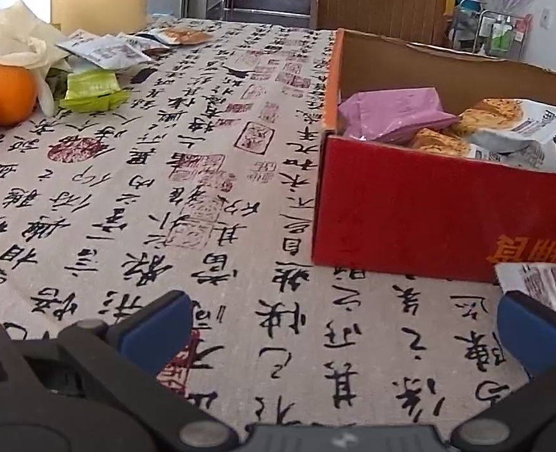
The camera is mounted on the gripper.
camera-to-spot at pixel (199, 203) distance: 10.7 inches.
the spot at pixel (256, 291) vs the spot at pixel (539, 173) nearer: The spot at pixel (539, 173).
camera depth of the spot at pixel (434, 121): 10.3 inches.
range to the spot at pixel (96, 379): 3.0 inches.
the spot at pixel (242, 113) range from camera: 15.2 inches.
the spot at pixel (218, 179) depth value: 11.6 inches.
